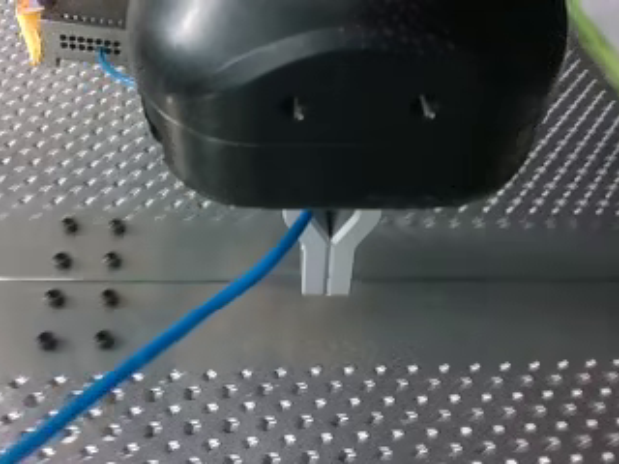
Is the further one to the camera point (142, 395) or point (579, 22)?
point (579, 22)

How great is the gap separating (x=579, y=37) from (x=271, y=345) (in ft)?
1.946

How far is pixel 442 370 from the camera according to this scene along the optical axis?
1.183 feet

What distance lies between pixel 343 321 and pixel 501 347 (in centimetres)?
10.2

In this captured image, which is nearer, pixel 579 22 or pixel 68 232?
pixel 68 232

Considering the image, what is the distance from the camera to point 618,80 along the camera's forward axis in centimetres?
66.4

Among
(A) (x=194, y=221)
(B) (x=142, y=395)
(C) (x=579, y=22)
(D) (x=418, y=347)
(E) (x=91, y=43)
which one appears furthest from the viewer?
(C) (x=579, y=22)

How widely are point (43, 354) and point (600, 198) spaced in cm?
44.4

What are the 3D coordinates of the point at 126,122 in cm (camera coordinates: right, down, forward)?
(-14.7, -8.8, 46.9)

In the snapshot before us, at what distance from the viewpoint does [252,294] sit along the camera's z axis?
370 millimetres

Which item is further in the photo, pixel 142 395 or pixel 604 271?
pixel 604 271

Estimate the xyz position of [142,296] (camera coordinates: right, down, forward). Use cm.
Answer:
(-10.2, 4.0, 35.4)

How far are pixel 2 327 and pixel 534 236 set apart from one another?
0.372 m

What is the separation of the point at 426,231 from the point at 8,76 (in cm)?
36.4

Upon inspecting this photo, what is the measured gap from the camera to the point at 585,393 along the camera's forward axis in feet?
1.188

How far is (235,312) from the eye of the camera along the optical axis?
358mm

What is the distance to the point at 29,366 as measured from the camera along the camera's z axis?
0.310 meters

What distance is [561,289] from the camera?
0.423 meters

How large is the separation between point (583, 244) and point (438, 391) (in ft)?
0.643

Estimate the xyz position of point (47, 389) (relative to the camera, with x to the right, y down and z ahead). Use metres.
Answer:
(-0.138, 0.083, 0.302)

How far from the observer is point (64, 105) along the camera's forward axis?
47.3 centimetres

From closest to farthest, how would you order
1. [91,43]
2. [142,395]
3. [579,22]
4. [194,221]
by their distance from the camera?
1. [91,43]
2. [142,395]
3. [194,221]
4. [579,22]

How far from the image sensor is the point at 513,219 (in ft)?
1.530
